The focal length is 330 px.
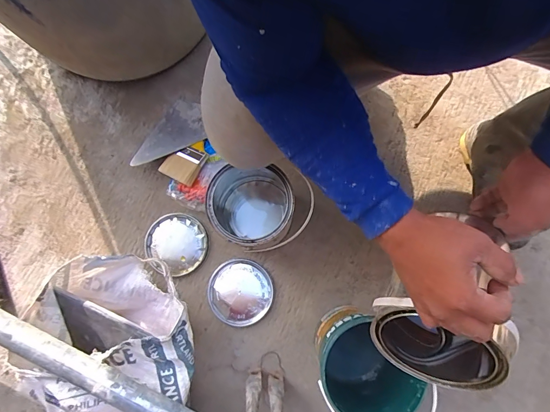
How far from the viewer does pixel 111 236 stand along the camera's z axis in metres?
0.799

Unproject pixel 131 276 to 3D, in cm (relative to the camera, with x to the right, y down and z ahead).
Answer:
(-32.3, 15.9, 74.6)

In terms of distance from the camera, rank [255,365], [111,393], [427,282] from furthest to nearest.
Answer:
1. [255,365]
2. [111,393]
3. [427,282]

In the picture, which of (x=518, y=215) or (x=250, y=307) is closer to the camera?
(x=518, y=215)

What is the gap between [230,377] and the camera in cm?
73.1

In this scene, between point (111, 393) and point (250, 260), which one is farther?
point (250, 260)

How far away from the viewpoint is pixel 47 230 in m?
0.794

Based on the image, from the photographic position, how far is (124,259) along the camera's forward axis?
0.731 metres

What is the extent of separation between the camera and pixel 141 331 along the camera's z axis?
2.238 feet

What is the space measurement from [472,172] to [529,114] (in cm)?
18.3

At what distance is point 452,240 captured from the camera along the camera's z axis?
31.8 cm

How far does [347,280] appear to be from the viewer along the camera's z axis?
0.773 meters

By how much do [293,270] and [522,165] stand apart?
490 mm

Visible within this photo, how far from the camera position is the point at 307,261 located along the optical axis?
783mm

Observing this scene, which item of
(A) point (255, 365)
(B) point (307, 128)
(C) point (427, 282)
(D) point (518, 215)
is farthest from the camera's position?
(A) point (255, 365)

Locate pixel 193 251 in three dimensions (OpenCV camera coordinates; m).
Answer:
(-0.194, 0.109, 0.788)

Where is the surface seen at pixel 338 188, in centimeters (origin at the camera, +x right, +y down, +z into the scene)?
(7.0, -1.9, 36.6)

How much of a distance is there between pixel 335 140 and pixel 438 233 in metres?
0.140

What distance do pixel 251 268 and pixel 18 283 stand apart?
545mm

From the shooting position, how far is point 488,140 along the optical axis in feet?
2.300

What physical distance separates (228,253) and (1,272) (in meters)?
0.519

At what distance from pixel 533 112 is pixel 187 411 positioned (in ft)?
2.568

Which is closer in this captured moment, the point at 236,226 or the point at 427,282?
the point at 427,282
